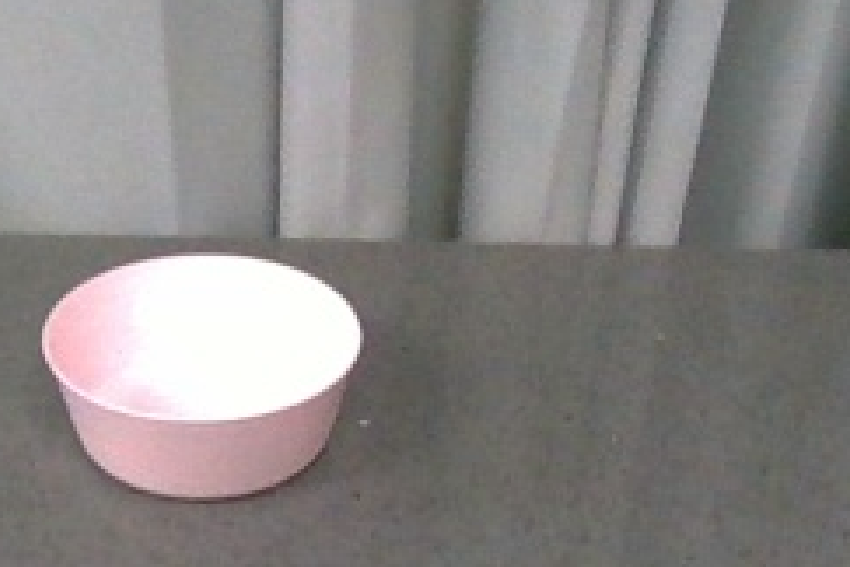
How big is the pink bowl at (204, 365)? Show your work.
Physical size ≈ 11.1 cm
Edges: (57, 378), (344, 378)
Size in the image = 344 − 57 = 287 px
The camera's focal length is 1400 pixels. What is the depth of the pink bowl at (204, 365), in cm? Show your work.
Depth = focal length × physical size ÷ size in the image = 1400 × 11.1 ÷ 287 = 54.1 cm
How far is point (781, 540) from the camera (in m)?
0.507
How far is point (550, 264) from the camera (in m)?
0.691
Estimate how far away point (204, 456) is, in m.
0.501
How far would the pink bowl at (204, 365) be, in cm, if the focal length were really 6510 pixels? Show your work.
Depth = focal length × physical size ÷ size in the image = 6510 × 11.1 ÷ 287 = 251.8 cm
